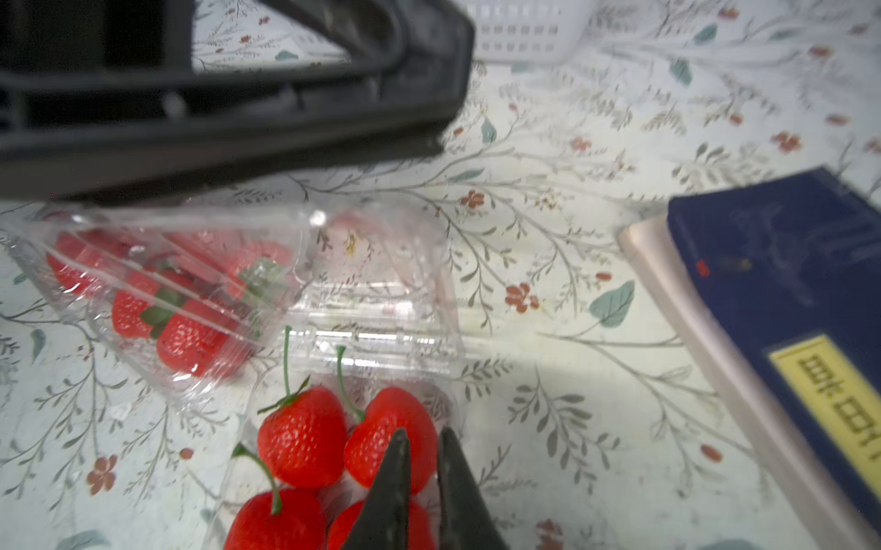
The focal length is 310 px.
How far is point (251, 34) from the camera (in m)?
0.388
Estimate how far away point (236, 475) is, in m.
0.160
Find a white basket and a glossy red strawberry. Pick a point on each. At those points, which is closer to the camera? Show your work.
White basket: pixel (524, 31), depth ≈ 24.3 cm
Glossy red strawberry: pixel (301, 438), depth ≈ 13.7 cm
Compare the depths: 13.7 < 24.3
Closer: glossy red strawberry
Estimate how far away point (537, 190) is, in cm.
21.9
